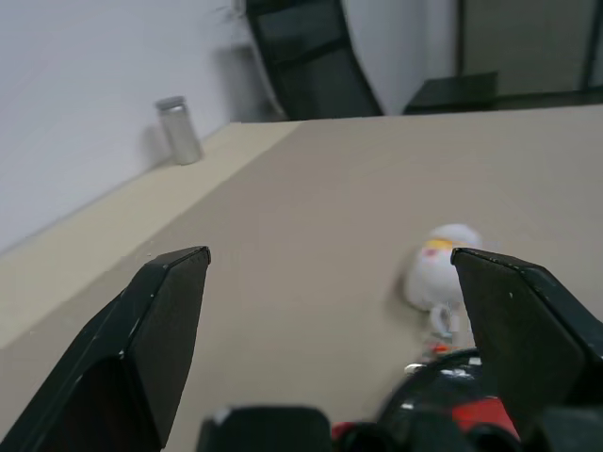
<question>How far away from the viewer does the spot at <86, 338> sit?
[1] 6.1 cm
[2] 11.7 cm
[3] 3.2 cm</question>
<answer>1</answer>
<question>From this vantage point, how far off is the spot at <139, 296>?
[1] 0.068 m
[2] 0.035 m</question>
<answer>1</answer>
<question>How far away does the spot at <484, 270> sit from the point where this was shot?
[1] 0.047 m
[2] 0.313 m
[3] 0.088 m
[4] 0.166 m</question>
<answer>3</answer>
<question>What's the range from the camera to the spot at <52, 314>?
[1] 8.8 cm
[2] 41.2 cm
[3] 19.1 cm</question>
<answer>2</answer>
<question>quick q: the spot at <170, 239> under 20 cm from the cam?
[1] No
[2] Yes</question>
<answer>1</answer>
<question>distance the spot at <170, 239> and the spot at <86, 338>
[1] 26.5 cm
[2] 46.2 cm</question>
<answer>2</answer>
